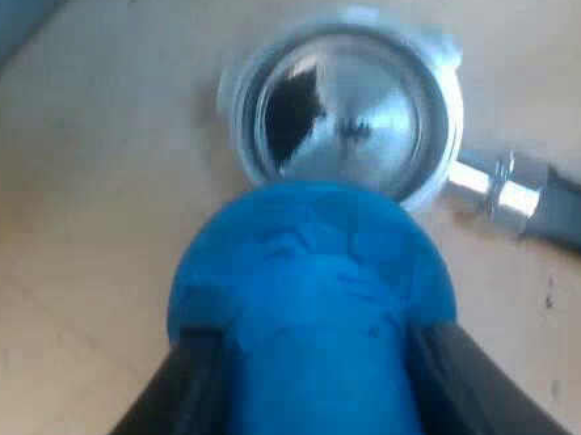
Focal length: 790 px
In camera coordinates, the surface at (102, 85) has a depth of 23.6 centimetres.
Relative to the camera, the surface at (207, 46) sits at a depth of 24.1 centimetres.
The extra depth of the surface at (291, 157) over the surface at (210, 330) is 10.6 centimetres.
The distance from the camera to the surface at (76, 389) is 23.2 centimetres.
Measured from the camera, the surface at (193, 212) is 23.8 centimetres away.
